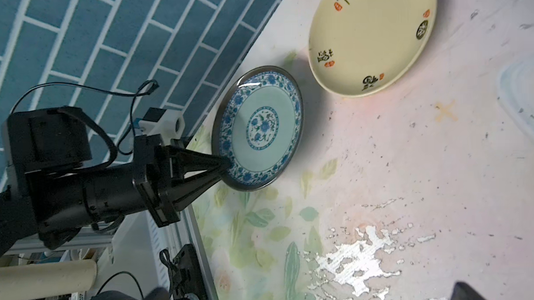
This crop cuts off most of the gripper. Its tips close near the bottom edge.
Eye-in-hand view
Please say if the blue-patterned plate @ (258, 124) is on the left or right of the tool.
left
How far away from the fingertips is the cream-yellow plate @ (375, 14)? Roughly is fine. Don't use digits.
thirty centimetres
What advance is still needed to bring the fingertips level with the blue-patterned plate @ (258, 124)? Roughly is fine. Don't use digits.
twenty-eight centimetres
